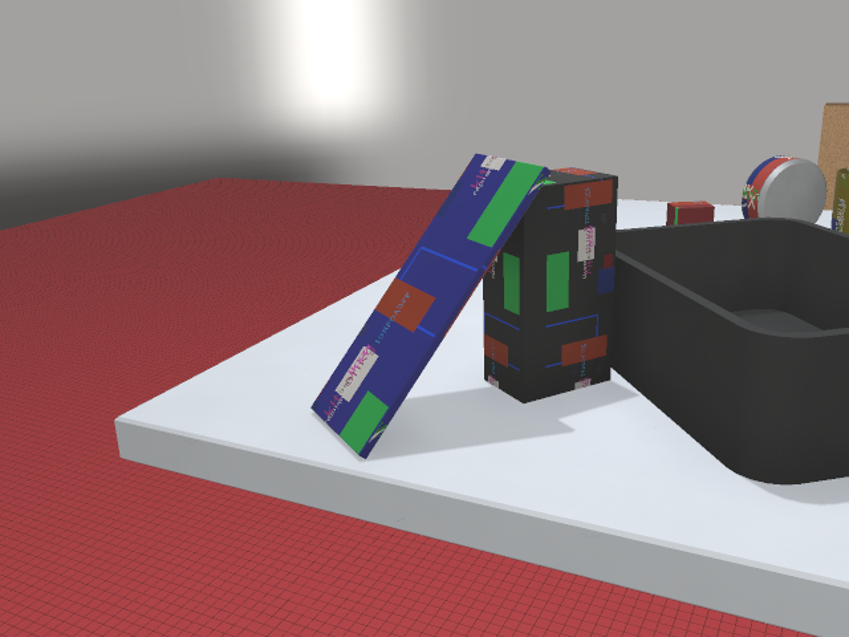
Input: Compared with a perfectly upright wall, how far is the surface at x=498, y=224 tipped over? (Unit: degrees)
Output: ~40°.
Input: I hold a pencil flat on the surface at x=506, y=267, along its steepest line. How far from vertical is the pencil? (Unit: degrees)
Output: ~0°.
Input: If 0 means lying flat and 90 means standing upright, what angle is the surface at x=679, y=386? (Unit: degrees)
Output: ~90°.
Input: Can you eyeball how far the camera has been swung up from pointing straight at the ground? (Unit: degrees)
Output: ~71°.
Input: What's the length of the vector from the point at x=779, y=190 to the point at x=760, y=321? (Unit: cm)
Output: ~29.0 centimeters.
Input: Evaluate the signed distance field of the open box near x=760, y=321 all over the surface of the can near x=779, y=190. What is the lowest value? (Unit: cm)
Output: ~23.6 centimeters.
